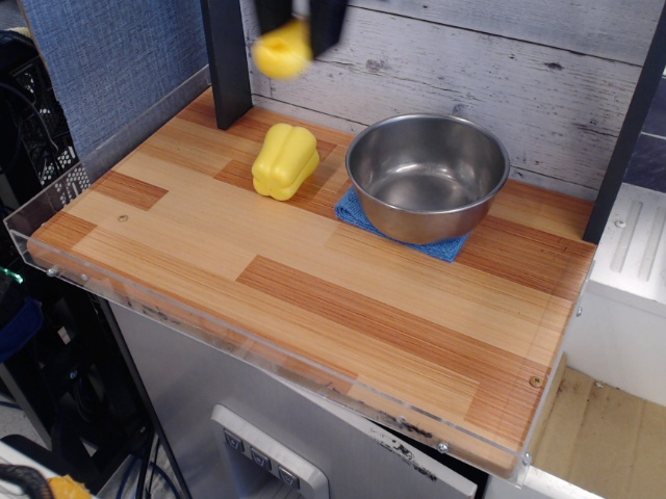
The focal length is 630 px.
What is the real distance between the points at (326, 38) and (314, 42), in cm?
0.7
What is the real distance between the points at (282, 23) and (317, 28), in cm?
3.6
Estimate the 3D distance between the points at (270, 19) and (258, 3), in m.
0.01
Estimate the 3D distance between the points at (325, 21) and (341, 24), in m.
0.03
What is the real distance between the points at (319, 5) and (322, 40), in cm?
1.8
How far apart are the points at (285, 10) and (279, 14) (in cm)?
0.6
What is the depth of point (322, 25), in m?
0.33
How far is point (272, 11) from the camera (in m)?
0.34
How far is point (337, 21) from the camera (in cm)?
34.8
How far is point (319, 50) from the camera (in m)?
0.34
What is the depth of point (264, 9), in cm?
34.1
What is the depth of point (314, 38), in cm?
33.6
